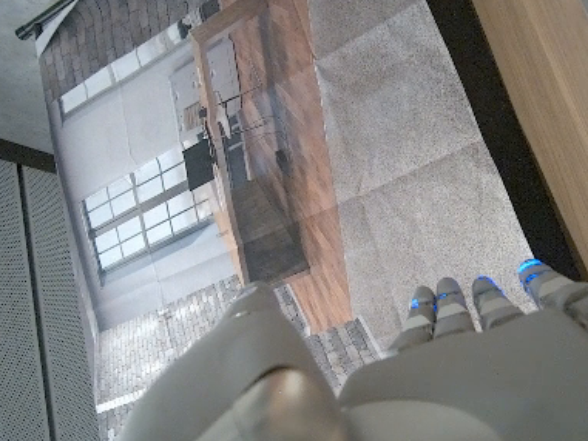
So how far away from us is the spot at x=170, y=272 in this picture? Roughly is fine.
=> The distance between the lens and the spot at x=170, y=272 is 0.67 m.
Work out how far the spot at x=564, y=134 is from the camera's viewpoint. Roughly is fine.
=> The distance between the camera and the spot at x=564, y=134 comes out to 0.34 m.
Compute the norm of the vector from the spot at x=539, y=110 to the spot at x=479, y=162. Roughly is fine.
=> The vector from the spot at x=539, y=110 to the spot at x=479, y=162 has a length of 0.09 m.
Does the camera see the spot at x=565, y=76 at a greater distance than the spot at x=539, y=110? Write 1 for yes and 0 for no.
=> 0
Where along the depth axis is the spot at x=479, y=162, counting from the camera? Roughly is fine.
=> From the viewpoint of this photo, the spot at x=479, y=162 is 0.45 m away.
